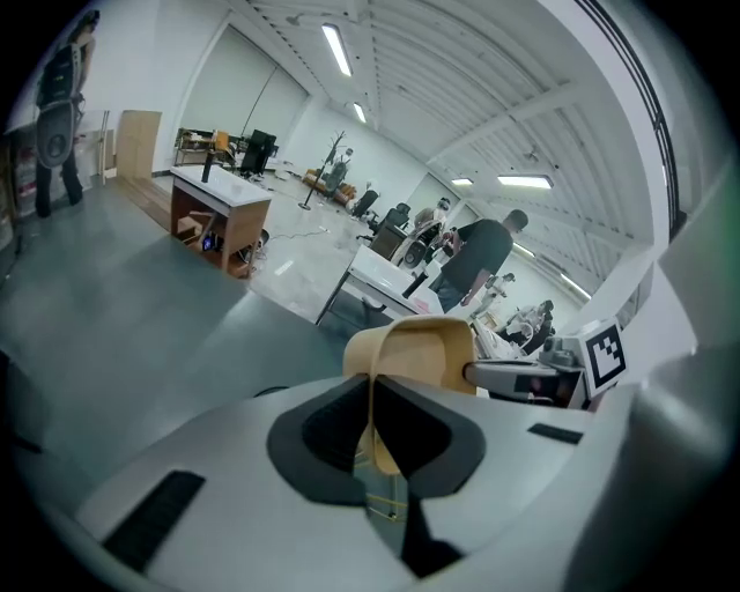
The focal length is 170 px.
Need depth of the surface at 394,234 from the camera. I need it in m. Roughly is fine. 2.9
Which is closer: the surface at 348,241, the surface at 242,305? surface at 242,305
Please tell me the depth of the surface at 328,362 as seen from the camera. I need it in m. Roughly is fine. 0.9
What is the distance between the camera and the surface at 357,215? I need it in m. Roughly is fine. 4.5
